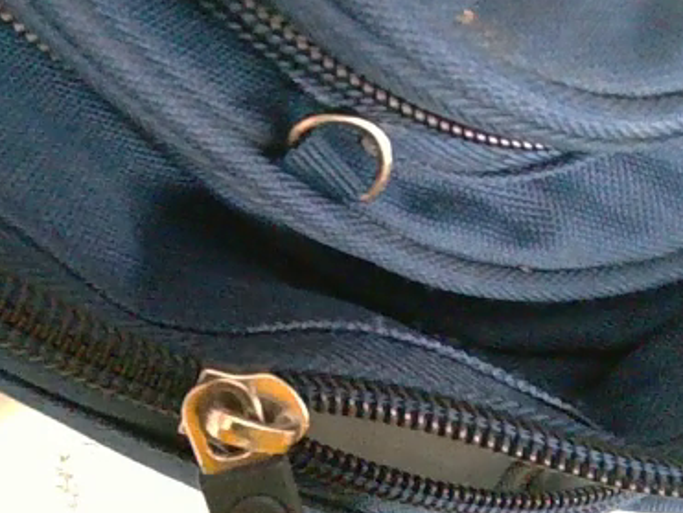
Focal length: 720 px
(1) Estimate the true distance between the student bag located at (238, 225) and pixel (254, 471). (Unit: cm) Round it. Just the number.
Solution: 4
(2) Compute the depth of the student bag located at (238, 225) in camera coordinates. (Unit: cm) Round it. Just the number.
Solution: 11
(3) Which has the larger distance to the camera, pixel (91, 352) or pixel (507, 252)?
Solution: pixel (507, 252)
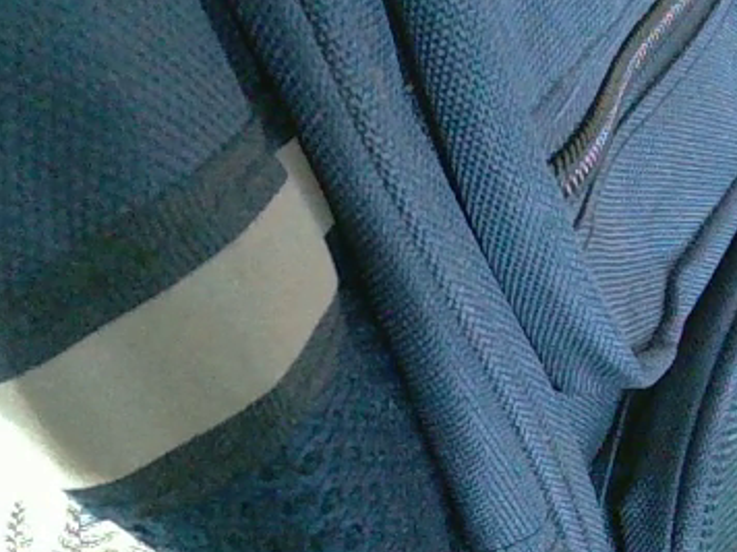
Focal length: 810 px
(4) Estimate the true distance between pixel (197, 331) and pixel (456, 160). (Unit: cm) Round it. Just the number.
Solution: 6
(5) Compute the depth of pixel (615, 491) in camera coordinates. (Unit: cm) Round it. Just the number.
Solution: 15
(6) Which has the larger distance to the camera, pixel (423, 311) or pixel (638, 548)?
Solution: pixel (638, 548)
